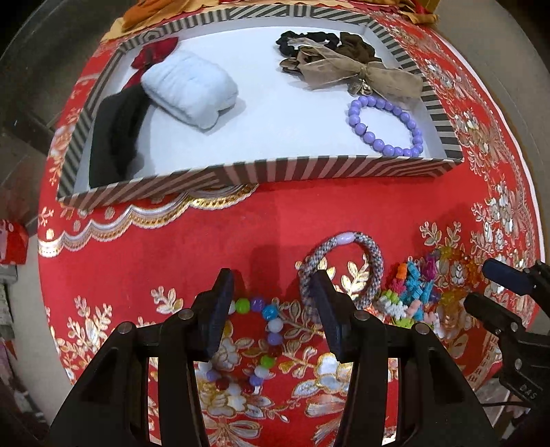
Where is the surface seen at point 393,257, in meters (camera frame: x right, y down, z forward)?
(0.087, 0.023, 0.133)

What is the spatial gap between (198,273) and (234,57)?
0.676ft

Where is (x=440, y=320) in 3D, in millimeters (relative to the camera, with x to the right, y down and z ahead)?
(142, 81, 123)

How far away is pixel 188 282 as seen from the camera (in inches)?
5.14

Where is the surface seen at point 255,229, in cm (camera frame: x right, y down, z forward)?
(-1.1, 0.3, 13.7)

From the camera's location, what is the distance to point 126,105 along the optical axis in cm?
12.3

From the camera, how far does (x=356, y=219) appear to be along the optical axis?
0.14 metres

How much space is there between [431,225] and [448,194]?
43 millimetres

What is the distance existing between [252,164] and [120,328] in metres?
0.10

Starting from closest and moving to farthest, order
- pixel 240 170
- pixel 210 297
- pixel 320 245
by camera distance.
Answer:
1. pixel 210 297
2. pixel 240 170
3. pixel 320 245

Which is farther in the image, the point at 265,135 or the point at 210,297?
the point at 265,135

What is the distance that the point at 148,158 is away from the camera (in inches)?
5.69

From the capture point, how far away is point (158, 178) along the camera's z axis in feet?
0.35

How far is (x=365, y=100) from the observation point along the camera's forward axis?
147 mm

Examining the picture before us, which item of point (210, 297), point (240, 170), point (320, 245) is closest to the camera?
point (210, 297)

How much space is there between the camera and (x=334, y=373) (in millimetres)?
119

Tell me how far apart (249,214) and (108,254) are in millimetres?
122

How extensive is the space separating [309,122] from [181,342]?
0.16 metres

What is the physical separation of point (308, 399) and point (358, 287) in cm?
9.2

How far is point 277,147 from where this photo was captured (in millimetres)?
144

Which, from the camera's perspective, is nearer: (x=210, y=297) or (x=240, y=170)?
(x=210, y=297)

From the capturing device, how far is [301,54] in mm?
134

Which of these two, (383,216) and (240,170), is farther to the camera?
(383,216)
